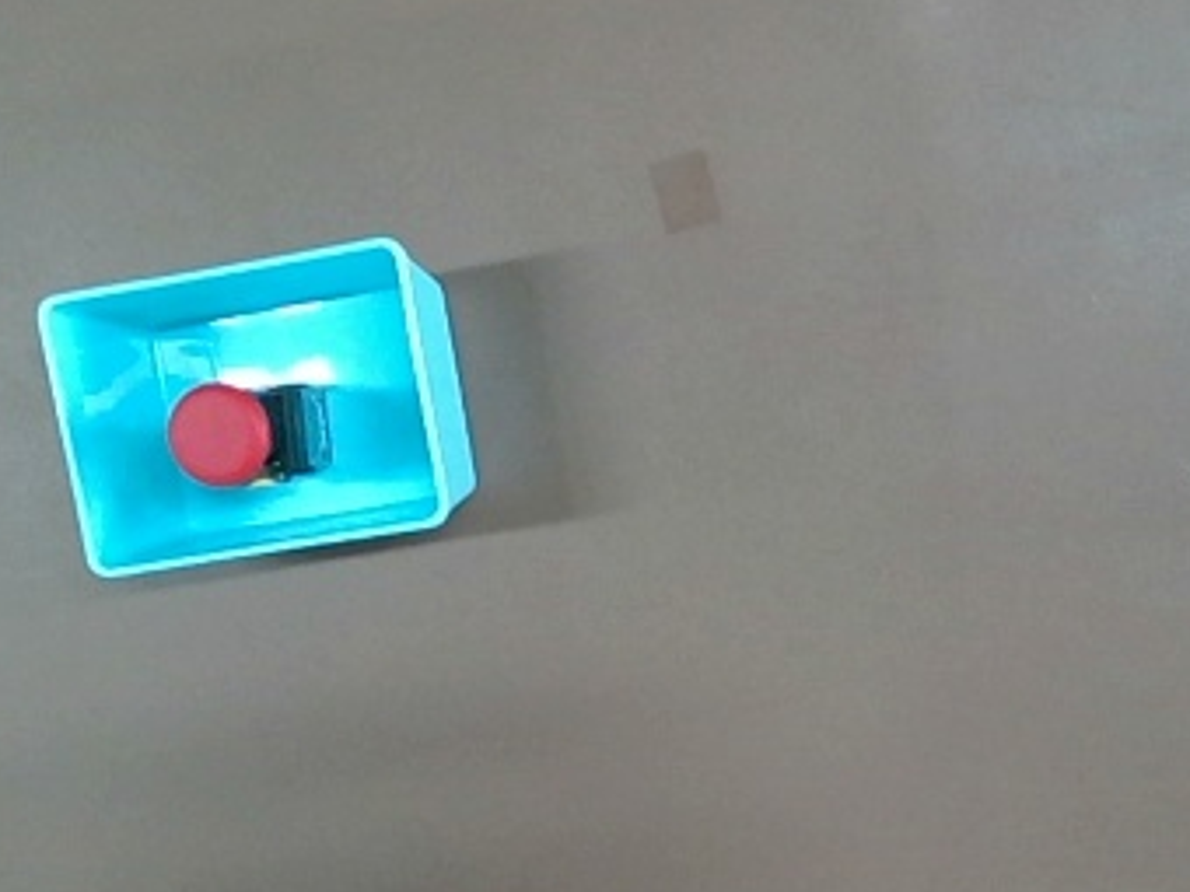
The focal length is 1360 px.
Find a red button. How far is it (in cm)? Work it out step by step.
Location: (218, 428)
Edge pixels: (169, 433), (271, 433)
Size in the image = 271 − 169 = 102 px
Actual size ≈ 3.7 cm
Depth = focal length × actual size / size in the image = 1360 × 3.7 / 102 = 49.3 cm
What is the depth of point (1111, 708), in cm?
57.1
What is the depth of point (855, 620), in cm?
57.3
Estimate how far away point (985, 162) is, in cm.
54.9
